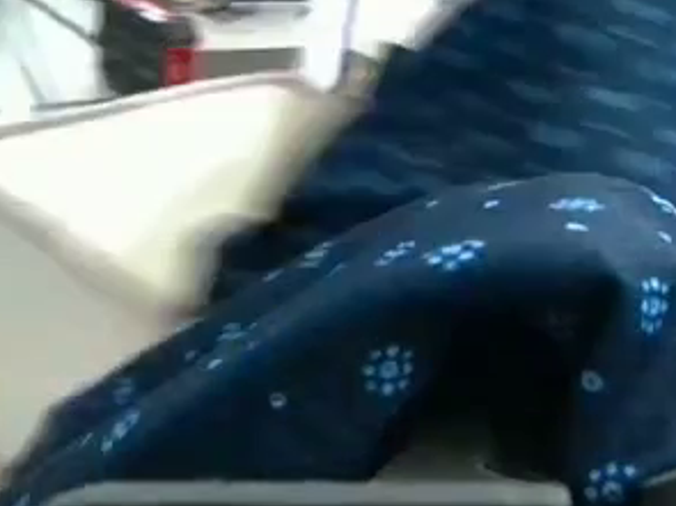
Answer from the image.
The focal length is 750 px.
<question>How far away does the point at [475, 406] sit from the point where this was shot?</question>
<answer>~72 millimetres</answer>
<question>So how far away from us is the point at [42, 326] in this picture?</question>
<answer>~431 millimetres</answer>
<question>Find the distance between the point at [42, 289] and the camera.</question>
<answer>~420 millimetres</answer>
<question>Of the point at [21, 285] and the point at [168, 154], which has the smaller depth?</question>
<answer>the point at [21, 285]</answer>
